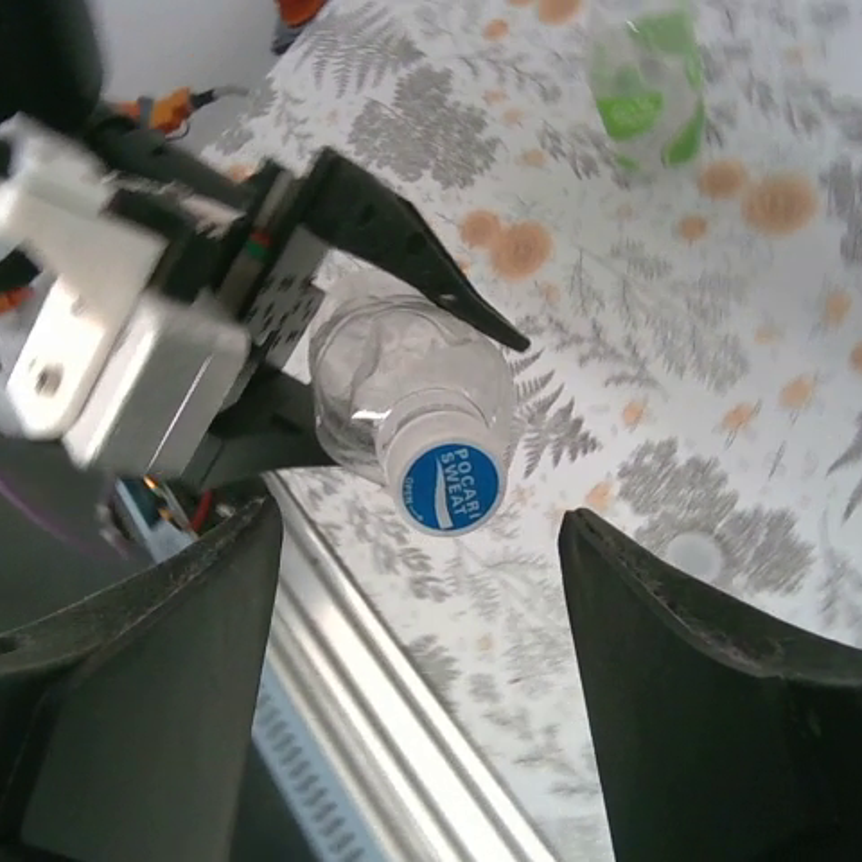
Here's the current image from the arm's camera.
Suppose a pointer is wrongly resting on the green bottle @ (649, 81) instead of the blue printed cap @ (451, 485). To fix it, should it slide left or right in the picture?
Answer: Left
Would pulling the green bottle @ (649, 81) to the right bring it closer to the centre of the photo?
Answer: No
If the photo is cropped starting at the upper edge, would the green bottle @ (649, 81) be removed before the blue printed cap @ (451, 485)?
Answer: Yes
